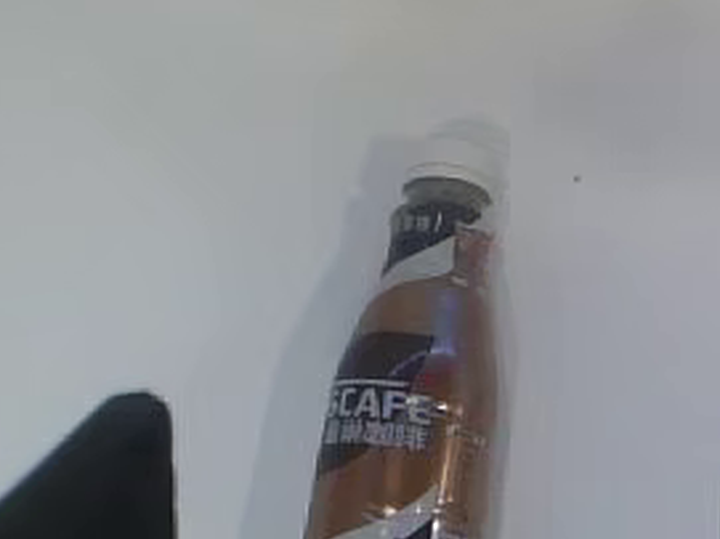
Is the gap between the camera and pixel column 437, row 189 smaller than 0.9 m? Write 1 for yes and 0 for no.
1
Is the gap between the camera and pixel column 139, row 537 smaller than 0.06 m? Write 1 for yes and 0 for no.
0
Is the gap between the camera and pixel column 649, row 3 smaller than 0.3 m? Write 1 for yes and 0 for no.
0
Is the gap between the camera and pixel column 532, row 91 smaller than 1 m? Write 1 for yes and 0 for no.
1
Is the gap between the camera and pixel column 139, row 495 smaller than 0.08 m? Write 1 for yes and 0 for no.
0
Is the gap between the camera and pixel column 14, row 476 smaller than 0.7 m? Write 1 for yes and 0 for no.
1
